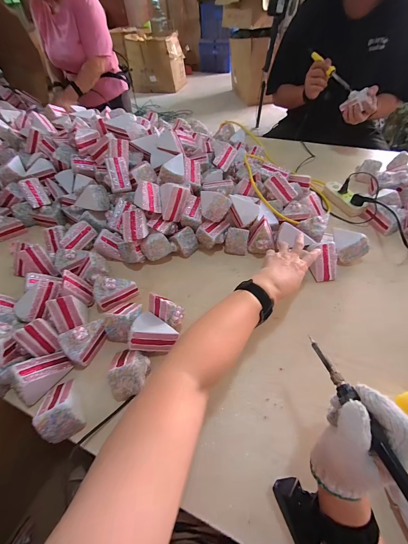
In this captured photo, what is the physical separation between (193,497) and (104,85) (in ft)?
5.352

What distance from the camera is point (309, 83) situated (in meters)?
0.843

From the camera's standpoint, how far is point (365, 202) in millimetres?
666

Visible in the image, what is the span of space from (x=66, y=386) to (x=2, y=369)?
0.402 feet

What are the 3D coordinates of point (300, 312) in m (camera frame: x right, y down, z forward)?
(0.249, 0.104, 0.608)

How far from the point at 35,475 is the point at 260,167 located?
1129 mm

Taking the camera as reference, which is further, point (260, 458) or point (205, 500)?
point (260, 458)

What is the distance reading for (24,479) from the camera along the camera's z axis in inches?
26.08

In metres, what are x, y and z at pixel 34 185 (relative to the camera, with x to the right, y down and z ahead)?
(-0.477, -0.244, 0.666)

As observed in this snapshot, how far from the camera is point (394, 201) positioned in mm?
630

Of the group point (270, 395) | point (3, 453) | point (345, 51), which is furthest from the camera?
point (345, 51)

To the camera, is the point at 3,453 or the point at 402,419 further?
the point at 3,453

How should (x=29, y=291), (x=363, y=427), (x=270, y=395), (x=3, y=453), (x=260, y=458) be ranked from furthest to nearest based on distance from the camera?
(x=3, y=453), (x=29, y=291), (x=270, y=395), (x=260, y=458), (x=363, y=427)

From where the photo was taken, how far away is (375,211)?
63.5cm

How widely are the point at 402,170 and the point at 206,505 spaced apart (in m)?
0.953

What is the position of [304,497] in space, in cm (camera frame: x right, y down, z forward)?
(12.5, 28.1, 29.5)

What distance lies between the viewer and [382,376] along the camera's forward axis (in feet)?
1.466

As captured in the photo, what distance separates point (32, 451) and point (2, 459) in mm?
72

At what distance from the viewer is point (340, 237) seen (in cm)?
57.1

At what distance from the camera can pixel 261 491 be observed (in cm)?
34.1

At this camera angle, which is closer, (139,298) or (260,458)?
(260,458)

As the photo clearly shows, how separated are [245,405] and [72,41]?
1591 millimetres

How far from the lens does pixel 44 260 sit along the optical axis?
1.859 ft
